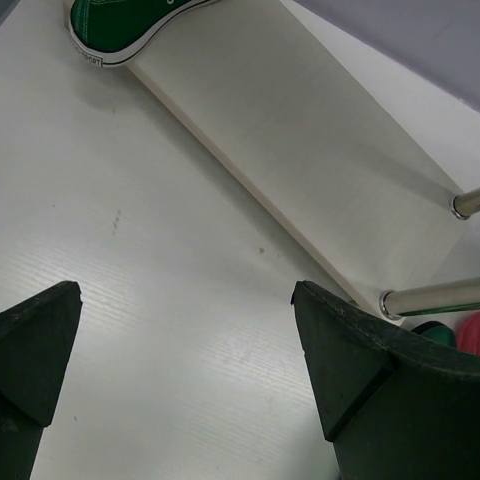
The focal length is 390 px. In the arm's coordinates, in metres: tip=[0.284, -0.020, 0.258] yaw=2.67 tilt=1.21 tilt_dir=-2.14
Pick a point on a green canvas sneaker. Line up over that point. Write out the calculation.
Green canvas sneaker: at (111, 30)
Going straight down, the gripper lands at: (127, 337)
Gap right in the image ≈ -0.038 m
Gap up in the image ≈ 0.250 m
Image right, in the arm's axes = (cos(yaw), sin(yaw)) = (cos(2.67), sin(2.67)) = (-0.891, 0.454)
Image up, in the arm's axes = (-sin(yaw), cos(yaw)) = (-0.454, -0.891)
Move = gap right × image right + gap up × image up = -0.038 × (-0.891, 0.454) + 0.250 × (-0.454, -0.891) = (-0.080, -0.240) m
New position = tip + move = (0.284, -0.020) + (-0.080, -0.240) = (0.204, -0.260) m
Distance to move = √((-0.080)² + (-0.240)²) = 0.253 m
Already lined up (within 0.02 m)? 0.253 ≥ 0.02, so no
